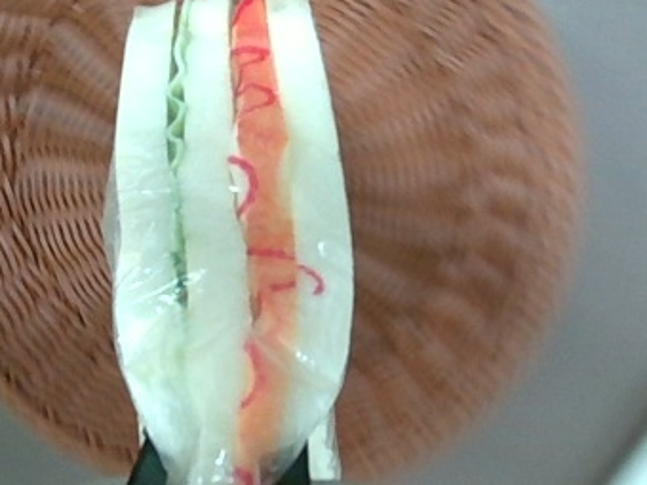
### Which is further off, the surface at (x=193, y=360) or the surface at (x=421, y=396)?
The surface at (x=421, y=396).

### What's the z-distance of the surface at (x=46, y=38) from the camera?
Approximately 33.5 centimetres.

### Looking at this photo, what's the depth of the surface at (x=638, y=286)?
Approximately 36.7 centimetres.

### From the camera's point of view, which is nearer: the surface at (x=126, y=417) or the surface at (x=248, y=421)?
The surface at (x=248, y=421).

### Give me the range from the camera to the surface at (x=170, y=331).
Approximately 14.2 centimetres.

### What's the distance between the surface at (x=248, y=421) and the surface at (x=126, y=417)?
Approximately 24.3 centimetres.

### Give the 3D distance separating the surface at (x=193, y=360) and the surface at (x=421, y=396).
Approximately 21.6 centimetres.

